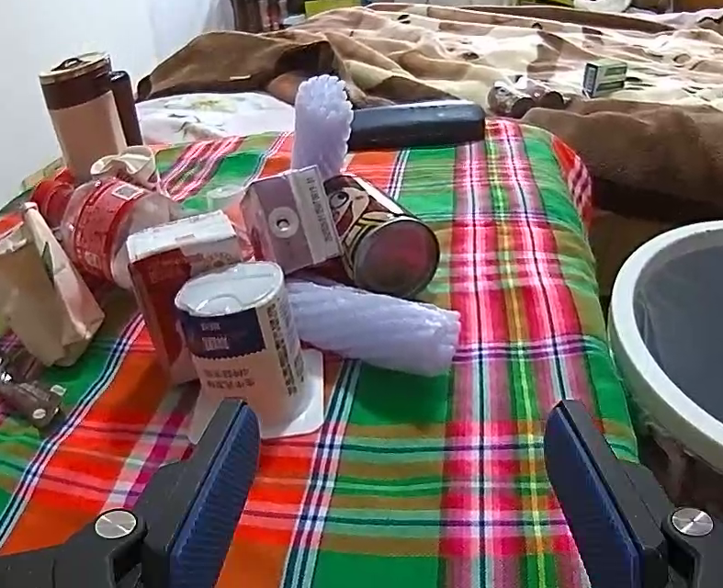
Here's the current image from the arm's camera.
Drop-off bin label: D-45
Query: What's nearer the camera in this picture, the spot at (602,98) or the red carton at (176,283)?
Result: The red carton at (176,283)
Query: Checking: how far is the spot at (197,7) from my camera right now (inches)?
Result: 83.1 inches
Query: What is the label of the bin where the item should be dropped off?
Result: The drop-off bin is labelled D-45.
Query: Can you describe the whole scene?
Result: A gripper reaches towards a table covered in a plaid cloth, where used containers, cartons, a plastic bottle and pale lavender foam netting are piled on the left. A bed with rumpled brown and cream bedding is in the background, and a round bin stands on the right.
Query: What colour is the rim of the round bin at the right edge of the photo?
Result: The rim of the bin is white.
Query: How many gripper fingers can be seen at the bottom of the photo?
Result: Two gripper fingers.
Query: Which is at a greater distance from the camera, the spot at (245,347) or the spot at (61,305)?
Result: The spot at (61,305)
